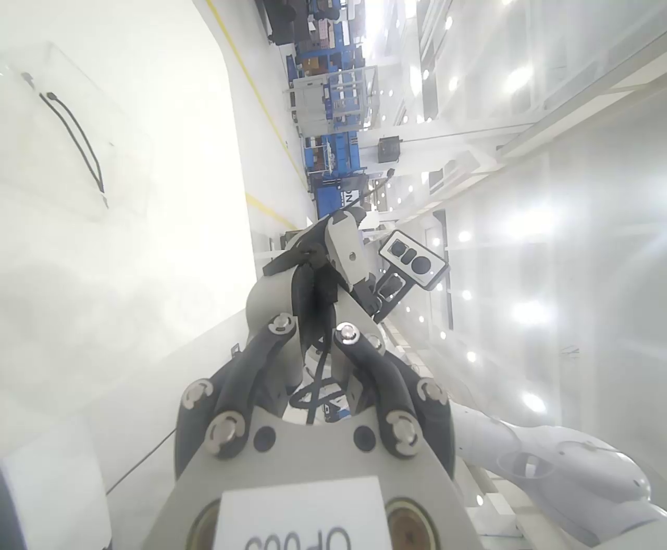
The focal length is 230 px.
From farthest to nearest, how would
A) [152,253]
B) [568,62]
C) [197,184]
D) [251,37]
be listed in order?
[568,62] > [251,37] > [197,184] > [152,253]

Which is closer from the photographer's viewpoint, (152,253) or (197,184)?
(152,253)

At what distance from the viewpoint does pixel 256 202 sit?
8.145ft

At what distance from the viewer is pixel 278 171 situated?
344.4cm

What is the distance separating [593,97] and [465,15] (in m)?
2.77

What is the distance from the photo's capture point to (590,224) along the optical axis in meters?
3.21

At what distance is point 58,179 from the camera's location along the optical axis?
0.648 feet

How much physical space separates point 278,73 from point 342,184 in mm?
2656

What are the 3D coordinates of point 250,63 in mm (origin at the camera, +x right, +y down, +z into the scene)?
(-808, -2428, 2686)

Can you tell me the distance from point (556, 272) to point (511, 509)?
4.10 meters

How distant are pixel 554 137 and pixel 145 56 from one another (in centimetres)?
547.5

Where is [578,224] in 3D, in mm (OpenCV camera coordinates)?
(3697, -699, 3337)

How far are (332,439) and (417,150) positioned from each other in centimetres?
598.0

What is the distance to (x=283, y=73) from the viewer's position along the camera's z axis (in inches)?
168.82

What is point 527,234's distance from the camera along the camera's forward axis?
13.114ft

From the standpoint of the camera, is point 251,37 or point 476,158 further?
point 476,158

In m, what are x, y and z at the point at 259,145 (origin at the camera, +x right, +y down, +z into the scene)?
(-0.726, -1.520, 2.762)

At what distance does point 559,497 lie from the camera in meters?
0.35

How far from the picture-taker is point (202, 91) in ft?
1.42

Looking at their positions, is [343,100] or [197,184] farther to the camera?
[343,100]

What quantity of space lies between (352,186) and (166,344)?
6.27m

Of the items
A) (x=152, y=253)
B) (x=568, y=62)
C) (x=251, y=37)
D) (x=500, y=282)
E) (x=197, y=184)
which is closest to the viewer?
(x=152, y=253)

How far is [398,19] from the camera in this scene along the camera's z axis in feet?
15.45
